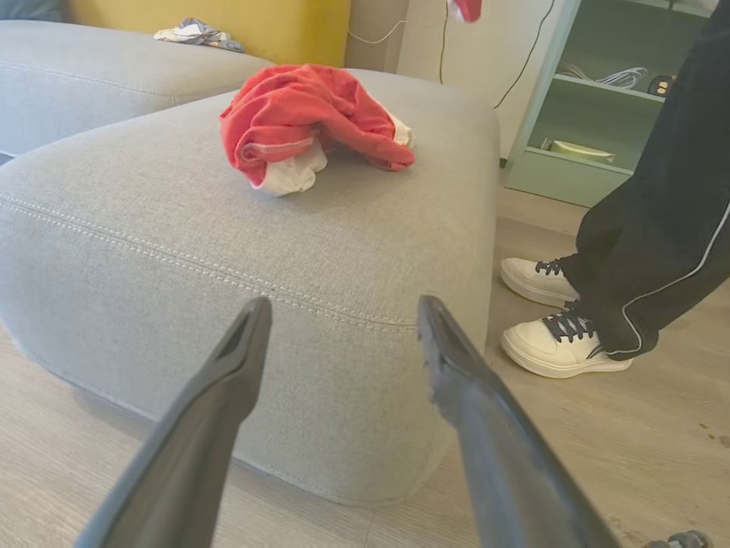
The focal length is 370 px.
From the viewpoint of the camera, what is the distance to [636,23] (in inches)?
45.05

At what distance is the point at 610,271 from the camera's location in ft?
2.13

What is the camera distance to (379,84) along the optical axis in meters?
0.85

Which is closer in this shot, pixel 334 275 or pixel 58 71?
pixel 334 275

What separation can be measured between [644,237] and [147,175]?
69.5cm

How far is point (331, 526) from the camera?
46.3 centimetres

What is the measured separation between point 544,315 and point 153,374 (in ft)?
2.62

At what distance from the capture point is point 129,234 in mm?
311

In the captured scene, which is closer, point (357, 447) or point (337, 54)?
point (357, 447)

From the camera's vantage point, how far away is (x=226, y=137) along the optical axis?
29.8cm

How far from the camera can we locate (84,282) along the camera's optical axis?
324 mm

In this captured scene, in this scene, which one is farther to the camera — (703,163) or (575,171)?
(575,171)

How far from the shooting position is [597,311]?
690mm

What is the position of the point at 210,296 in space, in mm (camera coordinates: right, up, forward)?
(-125, -18, 297)

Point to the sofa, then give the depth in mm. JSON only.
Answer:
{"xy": [235, 252], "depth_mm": 302}

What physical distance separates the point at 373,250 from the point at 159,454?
0.27 meters

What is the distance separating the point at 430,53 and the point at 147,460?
169.0 cm

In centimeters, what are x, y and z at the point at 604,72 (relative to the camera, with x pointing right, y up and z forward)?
(81.7, 68.9, 124.3)
